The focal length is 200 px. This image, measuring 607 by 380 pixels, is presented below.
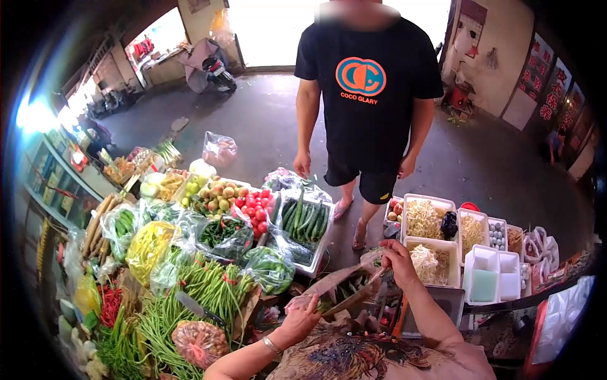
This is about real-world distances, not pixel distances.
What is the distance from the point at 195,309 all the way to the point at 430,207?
1.308 m

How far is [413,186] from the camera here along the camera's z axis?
1.709m

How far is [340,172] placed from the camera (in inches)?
38.28

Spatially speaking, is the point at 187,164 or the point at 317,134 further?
the point at 187,164

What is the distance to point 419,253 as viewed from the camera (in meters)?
0.851

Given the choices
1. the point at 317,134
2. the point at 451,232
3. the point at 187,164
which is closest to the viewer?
the point at 451,232

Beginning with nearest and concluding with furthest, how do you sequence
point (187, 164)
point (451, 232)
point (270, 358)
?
point (270, 358) < point (451, 232) < point (187, 164)

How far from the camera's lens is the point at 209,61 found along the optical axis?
248.2 centimetres

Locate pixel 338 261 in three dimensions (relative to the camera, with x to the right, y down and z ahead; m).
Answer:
(0.214, 0.567, 1.467)

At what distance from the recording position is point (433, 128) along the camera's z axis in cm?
198.2

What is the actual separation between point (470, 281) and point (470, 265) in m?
0.092

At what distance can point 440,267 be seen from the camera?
879mm

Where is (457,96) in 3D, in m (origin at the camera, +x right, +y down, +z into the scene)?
(2.152, -1.390, 2.007)

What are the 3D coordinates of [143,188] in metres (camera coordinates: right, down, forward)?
(-1.622, -0.016, 1.364)

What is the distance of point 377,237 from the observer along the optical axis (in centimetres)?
152.1

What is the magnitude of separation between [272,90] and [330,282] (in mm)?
2877

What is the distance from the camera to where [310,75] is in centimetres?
63.6

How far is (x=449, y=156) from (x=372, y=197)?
61.87 inches

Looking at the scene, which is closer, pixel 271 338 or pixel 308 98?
pixel 271 338

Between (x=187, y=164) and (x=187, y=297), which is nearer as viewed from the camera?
(x=187, y=297)

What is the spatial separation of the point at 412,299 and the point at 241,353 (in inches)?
16.49

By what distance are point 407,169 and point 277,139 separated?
5.168 ft

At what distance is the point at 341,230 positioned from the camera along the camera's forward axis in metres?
1.575
